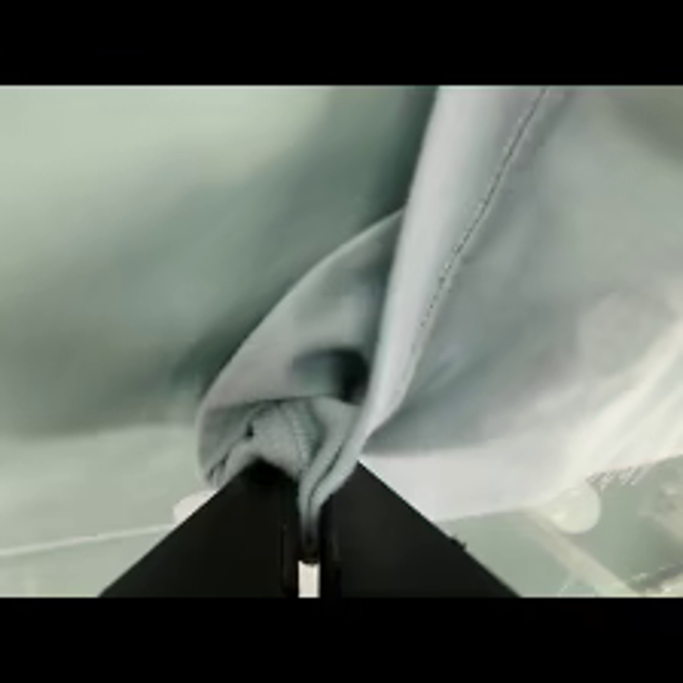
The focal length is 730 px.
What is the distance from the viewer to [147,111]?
115 mm

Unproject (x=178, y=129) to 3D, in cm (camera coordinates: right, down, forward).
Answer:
(-2.3, -3.6, 11.9)

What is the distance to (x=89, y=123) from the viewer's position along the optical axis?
0.112 meters

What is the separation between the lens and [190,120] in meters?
0.119

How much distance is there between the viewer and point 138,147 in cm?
11.7

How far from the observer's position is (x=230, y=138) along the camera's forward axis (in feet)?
0.407

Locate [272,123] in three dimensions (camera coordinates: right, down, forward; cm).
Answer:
(-0.8, -4.0, 12.6)

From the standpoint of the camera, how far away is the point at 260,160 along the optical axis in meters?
0.129

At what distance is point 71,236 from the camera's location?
12.1 centimetres

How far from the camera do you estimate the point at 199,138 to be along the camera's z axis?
4.78 inches

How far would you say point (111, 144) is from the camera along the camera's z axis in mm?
115
